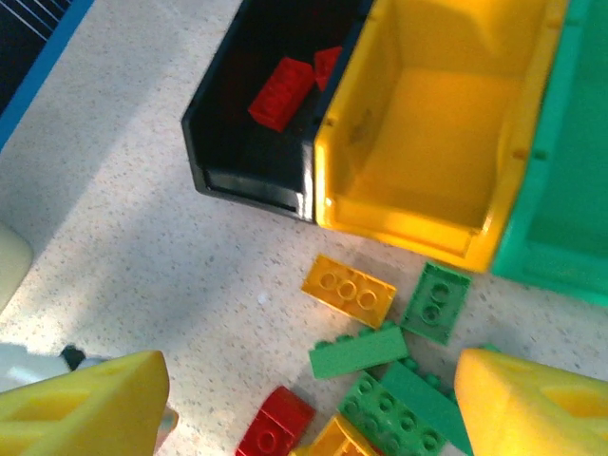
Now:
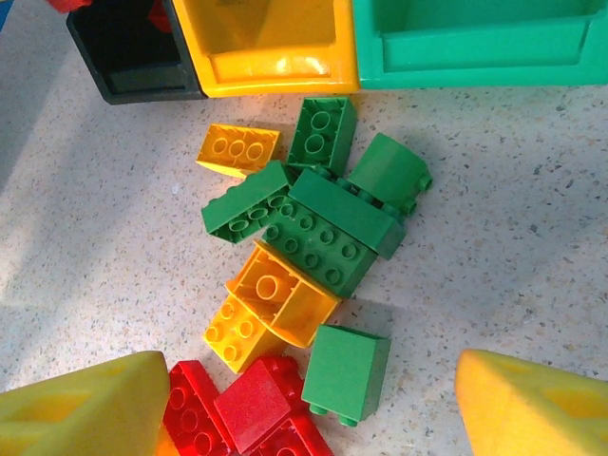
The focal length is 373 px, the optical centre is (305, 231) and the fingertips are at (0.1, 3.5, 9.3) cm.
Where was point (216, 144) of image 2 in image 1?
[323, 278]
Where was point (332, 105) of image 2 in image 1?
[451, 274]
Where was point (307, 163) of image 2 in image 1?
[420, 331]
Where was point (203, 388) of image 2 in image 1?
out of view
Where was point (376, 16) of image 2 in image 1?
[530, 227]
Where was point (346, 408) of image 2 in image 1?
out of view
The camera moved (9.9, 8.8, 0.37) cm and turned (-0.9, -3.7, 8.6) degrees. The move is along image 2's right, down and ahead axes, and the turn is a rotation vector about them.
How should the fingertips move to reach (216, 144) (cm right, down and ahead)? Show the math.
Same point in image 1: (323, 278)
Lens distortion: small
With the camera's turn undone = (323, 278) rotated by (0.9, 3.7, -8.6) degrees = (354, 267)
Parallax in x = 354 − 216 = 138 px
Pixels from centre = 354 − 305 = 49 px
Depth = (focal length × move right − pixels from centre × move ahead) / parallax = (373 × 9.9 − 49 × 0.37) / 138 = (3692.7 − 18.13) / 138 = 3674.57 / 138 = 26.6 cm
Right of the camera = (x − centre x) × depth / focal length = (216 − 305) × 26.6 / 373 = -6.3 cm
Down from the camera = (y − centre y) × depth / focal length = (144 − 231) × 26.6 / 373 = -6.2 cm
From the fingertips = (right, down, depth) − fingertips = (-6.3, -6.2, 26.6) − (0.1, 3.5, 9.3) = (-6.4, -9.7, 17.3) cm
Between the fingers? no
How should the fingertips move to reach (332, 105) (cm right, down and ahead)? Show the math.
Same point in image 1: (451, 274)
Lens distortion: small
With the camera's turn undone = (451, 274) rotated by (0.9, 3.7, -8.6) degrees = (484, 244)
Parallax in x = 484 − 332 = 152 px
Pixels from centre = 484 − 305 = 179 px
Depth = (focal length × move right − pixels from centre × move ahead) / parallax = (373 × 9.9 − 179 × 0.37) / 152 = (3692.7 − 66.23) / 152 = 3626.47 / 152 = 23.9 cm
Right of the camera = (x − centre x) × depth / focal length = (332 − 305) × 23.9 / 373 = 1.7 cm
Down from the camera = (y − centre y) × depth / focal length = (105 − 231) × 23.9 / 373 = -8.1 cm
From the fingertips = (right, down, depth) − fingertips = (1.7, -8.1, 23.9) − (0.1, 3.5, 9.3) = (1.6, -11.6, 14.6) cm
Between the fingers? no
